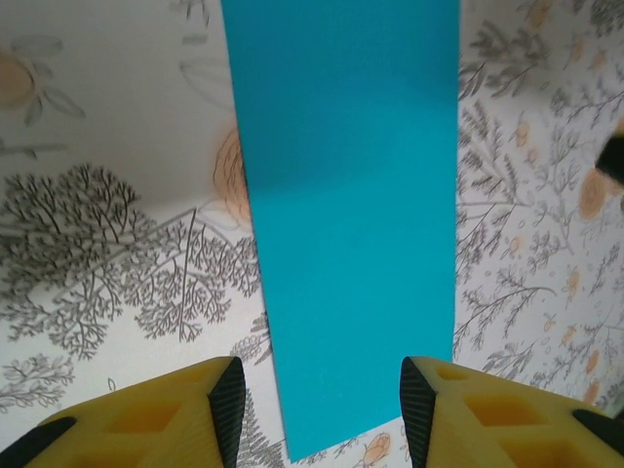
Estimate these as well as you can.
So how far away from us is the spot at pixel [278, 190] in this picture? around 0.145 m
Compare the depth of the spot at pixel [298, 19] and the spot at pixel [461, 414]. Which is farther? the spot at pixel [298, 19]
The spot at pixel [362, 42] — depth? around 0.151 m
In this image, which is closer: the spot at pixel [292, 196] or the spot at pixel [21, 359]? the spot at pixel [21, 359]
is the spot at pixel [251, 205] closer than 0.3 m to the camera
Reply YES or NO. YES
